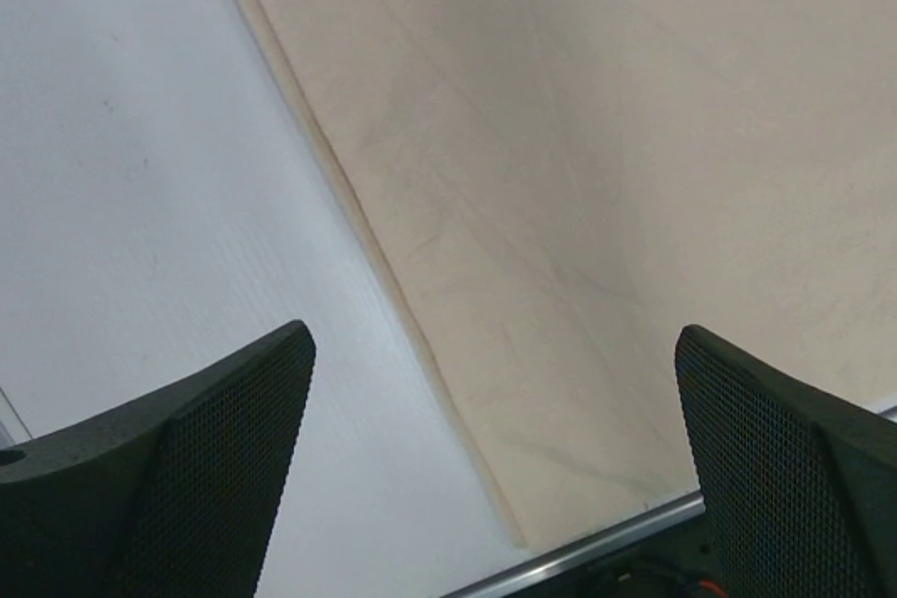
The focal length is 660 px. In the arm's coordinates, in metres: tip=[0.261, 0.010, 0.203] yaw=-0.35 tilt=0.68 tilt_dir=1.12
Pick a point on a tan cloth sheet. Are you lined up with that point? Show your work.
Tan cloth sheet: at (630, 93)
Going straight down, the gripper lands at: (466, 226)
Error right in the image ≈ 0.083 m
Error up in the image ≈ 0.068 m
Image right, in the arm's axes = (cos(yaw), sin(yaw)) = (cos(-0.35), sin(-0.35)) = (0.939, -0.343)
Image up, in the arm's axes = (-sin(yaw), cos(yaw)) = (0.343, 0.939)
Move = error right × image right + error up × image up = 0.083 × (0.939, -0.343) + 0.068 × (0.343, 0.939) = (0.101, 0.035) m
New position = tip + move = (0.261, 0.010) + (0.101, 0.035) = (0.362, 0.045) m
Distance to move = √(0.101² + 0.035²) = 0.107 m
Lined up (within 0.02 m)? 0.107 ≥ 0.02, so no
